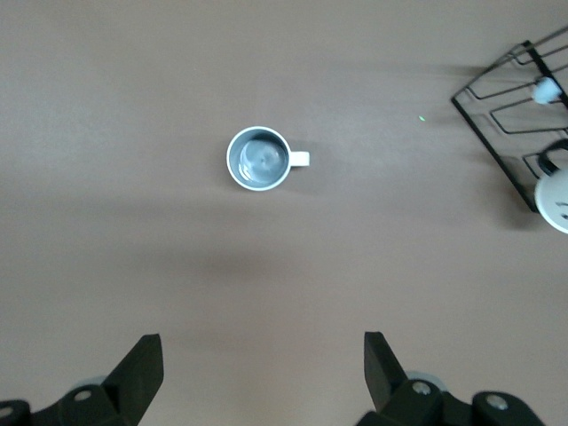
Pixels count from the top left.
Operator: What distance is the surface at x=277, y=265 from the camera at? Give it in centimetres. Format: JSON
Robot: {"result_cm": 55.4}
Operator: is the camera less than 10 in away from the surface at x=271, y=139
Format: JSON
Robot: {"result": false}
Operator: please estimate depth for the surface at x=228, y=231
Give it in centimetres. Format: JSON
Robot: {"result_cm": 54.9}
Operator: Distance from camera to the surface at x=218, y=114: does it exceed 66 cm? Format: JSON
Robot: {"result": false}
